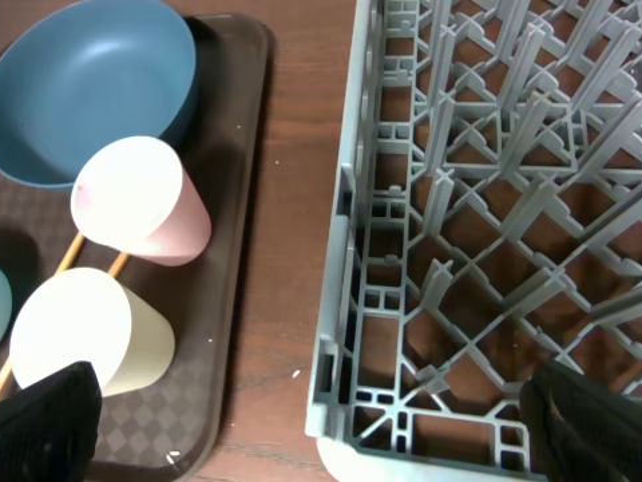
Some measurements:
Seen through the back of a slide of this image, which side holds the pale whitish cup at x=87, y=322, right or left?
right
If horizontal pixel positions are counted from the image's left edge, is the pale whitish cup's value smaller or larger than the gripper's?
smaller
